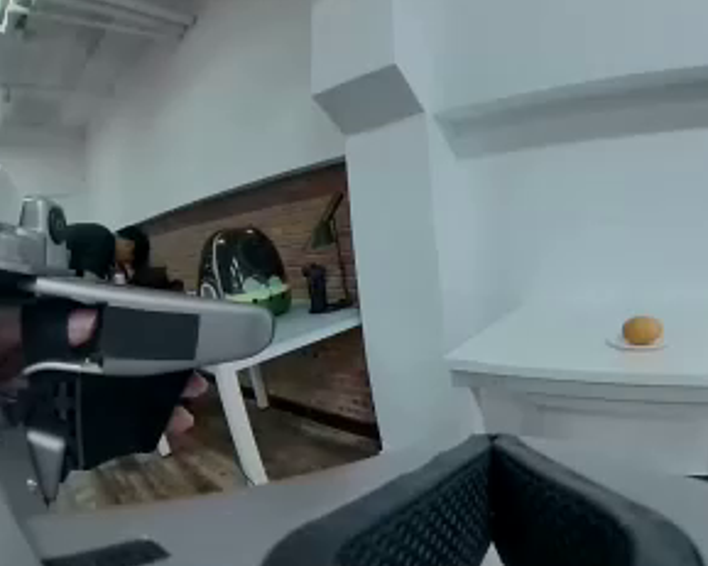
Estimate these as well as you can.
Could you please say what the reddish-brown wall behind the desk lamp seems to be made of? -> It seems to be brick.
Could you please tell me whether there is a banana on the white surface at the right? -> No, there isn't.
So how much further back is the spot at (314, 427) than the spot at (694, 248), then? Roughly is fine. -> The distance from the camera to the spot at (314, 427) minus the distance to the spot at (694, 248) comes out to 144 cm.
How far does the small plate at pixel (618, 344) lie from the point of view of this shot? Roughly is fine. -> The small plate at pixel (618, 344) appears at a camera distance of 67 cm.
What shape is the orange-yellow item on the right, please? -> It is rounded, like a slightly flattened ball.
Please determine how far apart the small plate at pixel (618, 344) and the spot at (694, 248) are. Roughly is fine. -> A straight line from the small plate at pixel (618, 344) to the spot at (694, 248) would be 52 cm long.
